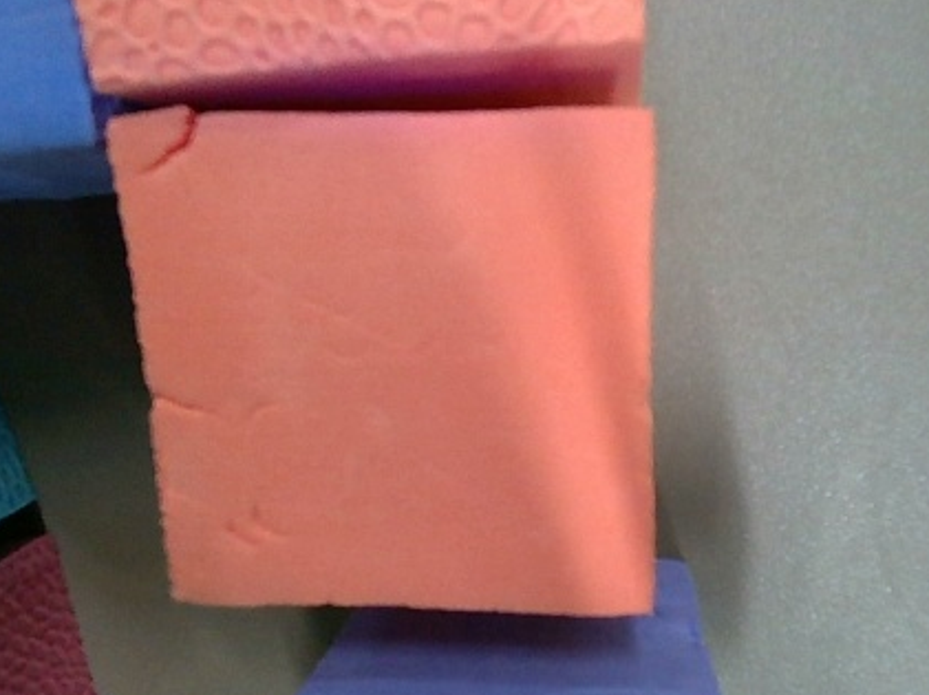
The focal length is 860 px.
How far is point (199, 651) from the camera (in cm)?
17.4
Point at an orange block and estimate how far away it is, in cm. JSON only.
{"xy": [393, 307], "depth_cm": 10.0}
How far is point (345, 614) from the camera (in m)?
0.171
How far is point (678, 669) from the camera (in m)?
0.125
